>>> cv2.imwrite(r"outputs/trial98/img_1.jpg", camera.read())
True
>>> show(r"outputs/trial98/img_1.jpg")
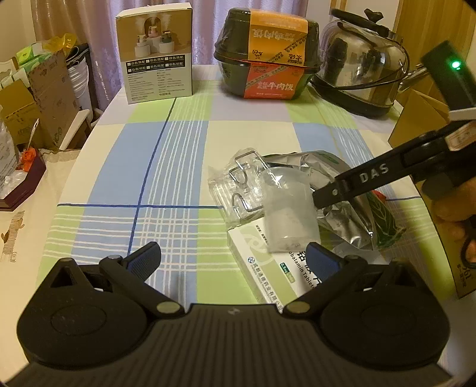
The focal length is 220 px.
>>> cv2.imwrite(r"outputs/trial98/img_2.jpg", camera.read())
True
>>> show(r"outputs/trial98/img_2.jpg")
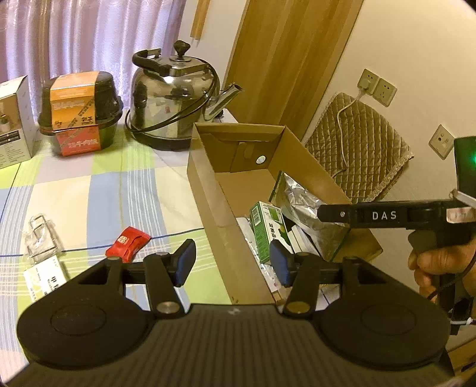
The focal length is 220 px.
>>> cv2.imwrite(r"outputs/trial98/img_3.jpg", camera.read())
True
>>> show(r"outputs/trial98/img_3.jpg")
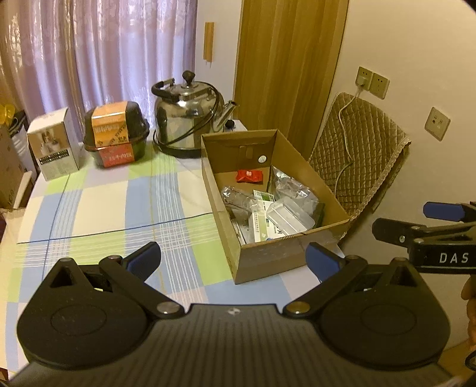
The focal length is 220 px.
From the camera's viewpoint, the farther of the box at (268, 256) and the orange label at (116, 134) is the orange label.
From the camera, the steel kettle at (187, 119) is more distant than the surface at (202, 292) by 22.9 cm.
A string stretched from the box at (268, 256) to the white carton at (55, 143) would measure 65.0 cm.
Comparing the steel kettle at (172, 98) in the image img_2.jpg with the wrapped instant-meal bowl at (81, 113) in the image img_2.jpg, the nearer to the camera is the wrapped instant-meal bowl.
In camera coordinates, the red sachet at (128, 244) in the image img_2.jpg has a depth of 31.7 cm.
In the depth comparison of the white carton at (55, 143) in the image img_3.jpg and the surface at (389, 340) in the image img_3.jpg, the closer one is the surface at (389, 340) in the image img_3.jpg.
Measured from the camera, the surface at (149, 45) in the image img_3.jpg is 120.3 cm away.
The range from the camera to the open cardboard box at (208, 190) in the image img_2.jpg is 33.9 cm.
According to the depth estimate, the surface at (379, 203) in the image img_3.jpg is 81.0 cm from the camera.
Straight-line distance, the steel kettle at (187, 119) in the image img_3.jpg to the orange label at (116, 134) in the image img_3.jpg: 21.0 cm.
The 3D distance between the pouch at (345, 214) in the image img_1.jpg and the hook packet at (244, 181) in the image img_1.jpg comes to 11.5 cm.
